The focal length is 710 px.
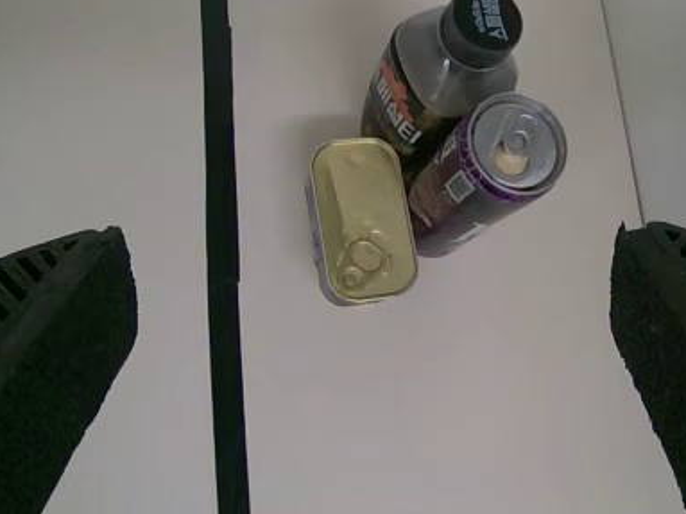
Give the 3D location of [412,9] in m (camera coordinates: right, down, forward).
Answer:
(0.053, -0.188, 0.520)

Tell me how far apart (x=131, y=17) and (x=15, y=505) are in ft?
1.49

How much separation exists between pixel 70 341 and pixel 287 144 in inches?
15.70

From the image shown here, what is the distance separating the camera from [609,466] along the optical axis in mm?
474

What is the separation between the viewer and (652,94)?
1.652 ft

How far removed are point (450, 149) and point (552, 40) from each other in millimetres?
243

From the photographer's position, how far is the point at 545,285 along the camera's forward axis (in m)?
0.49

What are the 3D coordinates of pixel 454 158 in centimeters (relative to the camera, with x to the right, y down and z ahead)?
(5.7, -5.0, 35.4)

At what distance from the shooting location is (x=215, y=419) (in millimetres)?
436

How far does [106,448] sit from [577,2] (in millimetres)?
474

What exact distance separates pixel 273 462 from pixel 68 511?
11.1cm

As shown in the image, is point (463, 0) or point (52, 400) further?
point (463, 0)

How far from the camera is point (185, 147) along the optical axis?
466mm

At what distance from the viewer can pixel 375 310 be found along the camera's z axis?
0.47m

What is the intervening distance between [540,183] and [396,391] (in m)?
0.18

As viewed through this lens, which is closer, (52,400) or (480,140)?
(52,400)

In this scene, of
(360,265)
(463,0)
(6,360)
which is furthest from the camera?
(360,265)

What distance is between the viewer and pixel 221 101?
18.81 inches

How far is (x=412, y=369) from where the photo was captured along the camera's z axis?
0.46m

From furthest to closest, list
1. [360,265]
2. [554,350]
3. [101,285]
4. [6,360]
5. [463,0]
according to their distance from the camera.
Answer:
1. [554,350]
2. [360,265]
3. [463,0]
4. [101,285]
5. [6,360]

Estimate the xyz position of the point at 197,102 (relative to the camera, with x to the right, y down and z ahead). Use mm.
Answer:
(-95, -103, 474)

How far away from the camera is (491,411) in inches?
18.40

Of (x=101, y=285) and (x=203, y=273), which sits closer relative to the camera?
(x=101, y=285)
